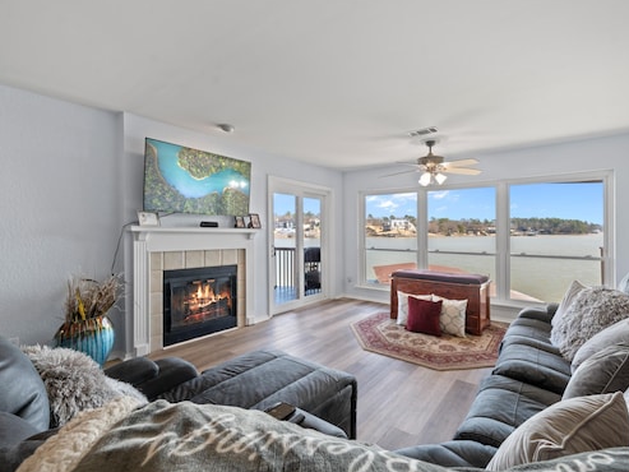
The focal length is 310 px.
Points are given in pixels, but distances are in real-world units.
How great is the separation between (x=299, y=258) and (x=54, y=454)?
4.62 metres

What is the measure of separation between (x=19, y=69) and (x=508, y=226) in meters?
5.18

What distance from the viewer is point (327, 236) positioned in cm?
548

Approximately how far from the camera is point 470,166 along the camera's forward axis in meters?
4.23

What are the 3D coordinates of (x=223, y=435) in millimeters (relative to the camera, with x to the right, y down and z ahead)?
(-109, 250, 410)

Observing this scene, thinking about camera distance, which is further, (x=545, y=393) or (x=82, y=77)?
(x=82, y=77)

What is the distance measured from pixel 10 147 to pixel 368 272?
4644 millimetres

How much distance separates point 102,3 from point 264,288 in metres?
3.42

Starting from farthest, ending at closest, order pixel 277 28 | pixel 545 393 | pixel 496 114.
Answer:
1. pixel 496 114
2. pixel 277 28
3. pixel 545 393

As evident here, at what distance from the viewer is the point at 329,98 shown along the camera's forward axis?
252cm

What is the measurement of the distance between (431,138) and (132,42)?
2.90m

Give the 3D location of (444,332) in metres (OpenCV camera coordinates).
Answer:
(1.55, 1.12, 3.47)

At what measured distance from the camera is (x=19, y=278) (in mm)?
2754

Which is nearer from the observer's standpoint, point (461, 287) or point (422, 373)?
point (422, 373)

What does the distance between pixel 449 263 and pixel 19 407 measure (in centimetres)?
470

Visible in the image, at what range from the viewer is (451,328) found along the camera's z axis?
3416 mm

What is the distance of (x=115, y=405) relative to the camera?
57 centimetres

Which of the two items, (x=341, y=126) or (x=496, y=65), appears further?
(x=341, y=126)

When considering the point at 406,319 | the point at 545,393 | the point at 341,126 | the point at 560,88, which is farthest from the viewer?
the point at 406,319

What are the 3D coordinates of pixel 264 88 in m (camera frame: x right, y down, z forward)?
(-0.37, -1.15, 2.39)

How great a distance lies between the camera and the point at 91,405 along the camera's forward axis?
1.09 metres

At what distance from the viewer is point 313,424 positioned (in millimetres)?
1205

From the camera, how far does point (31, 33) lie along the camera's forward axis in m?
1.88
